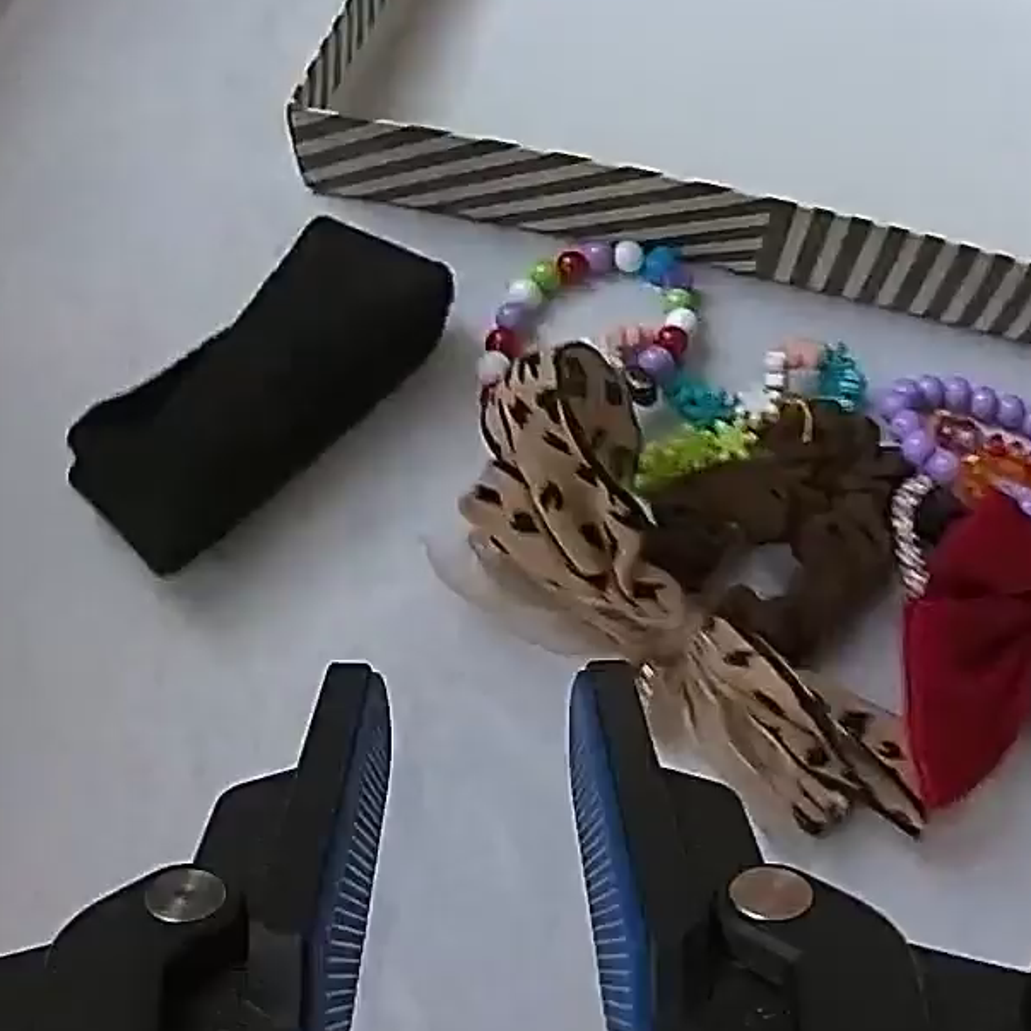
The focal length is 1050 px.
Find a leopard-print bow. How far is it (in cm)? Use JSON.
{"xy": [553, 515], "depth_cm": 24.2}
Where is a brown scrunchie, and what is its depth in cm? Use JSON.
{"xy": [819, 476], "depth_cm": 26.2}
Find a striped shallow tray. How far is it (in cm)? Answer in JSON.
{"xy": [382, 159], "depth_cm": 31.3}
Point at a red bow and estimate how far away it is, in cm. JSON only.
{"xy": [1009, 600], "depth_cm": 20.8}
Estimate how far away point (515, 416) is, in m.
0.24
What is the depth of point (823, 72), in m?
0.40
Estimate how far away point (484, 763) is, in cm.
23.6
